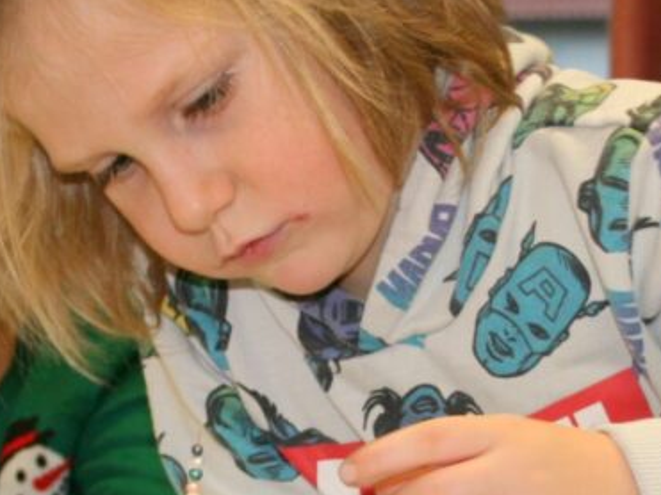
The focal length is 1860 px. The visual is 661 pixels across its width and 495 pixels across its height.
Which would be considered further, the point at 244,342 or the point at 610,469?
the point at 244,342

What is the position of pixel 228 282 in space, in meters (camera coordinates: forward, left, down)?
(1.23, 0.07, 0.02)

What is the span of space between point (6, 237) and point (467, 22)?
14.1 inches

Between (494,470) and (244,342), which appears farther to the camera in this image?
(244,342)

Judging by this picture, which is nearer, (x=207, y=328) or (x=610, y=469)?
(x=610, y=469)

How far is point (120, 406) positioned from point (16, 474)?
0.36ft

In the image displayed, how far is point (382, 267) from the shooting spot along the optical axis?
112 centimetres

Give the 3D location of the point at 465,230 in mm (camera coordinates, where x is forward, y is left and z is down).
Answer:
(1120, -80, -10)

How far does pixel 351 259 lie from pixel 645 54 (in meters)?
1.25

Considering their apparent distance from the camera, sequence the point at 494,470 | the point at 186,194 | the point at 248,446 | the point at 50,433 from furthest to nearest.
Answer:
the point at 50,433, the point at 248,446, the point at 186,194, the point at 494,470

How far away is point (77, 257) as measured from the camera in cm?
126

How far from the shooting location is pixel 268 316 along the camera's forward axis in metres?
1.21

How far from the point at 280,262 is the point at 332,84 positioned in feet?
0.34

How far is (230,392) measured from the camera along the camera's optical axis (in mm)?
1214

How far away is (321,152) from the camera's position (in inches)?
40.6

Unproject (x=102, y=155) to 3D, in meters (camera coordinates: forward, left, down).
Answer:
(1.03, 0.13, -0.05)

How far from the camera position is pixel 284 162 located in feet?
3.34

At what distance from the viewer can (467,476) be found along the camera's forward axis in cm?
73

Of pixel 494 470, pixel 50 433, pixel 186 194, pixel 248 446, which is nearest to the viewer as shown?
pixel 494 470

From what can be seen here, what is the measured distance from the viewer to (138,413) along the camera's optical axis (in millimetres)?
1530

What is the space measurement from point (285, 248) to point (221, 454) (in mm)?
217

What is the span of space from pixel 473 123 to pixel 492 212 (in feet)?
0.19

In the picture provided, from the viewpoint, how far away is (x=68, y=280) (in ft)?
4.15
